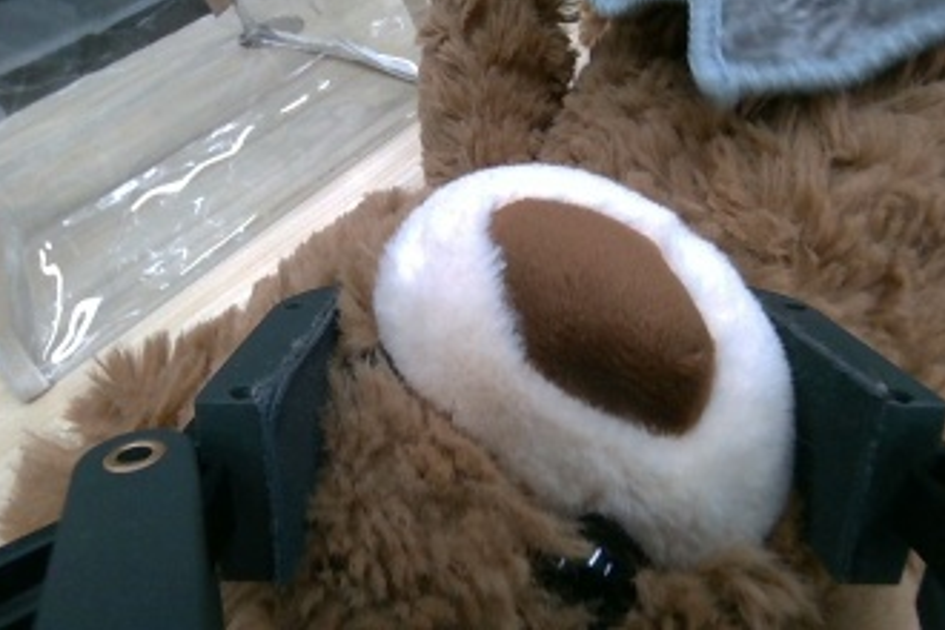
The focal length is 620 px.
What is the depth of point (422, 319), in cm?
8.9
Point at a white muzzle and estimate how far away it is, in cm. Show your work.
Pixel: (582, 359)
Edges: (428, 199), (782, 508)
Size in pixels = sqrt((782 - 428)^2 + (508 - 199)^2) = 470 px
True size: about 6.6 cm
Distance = focal length * true size / size in pixels = 620 * 6.6 / 470 = 8.7 cm
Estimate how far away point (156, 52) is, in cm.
44.2
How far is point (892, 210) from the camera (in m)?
0.122
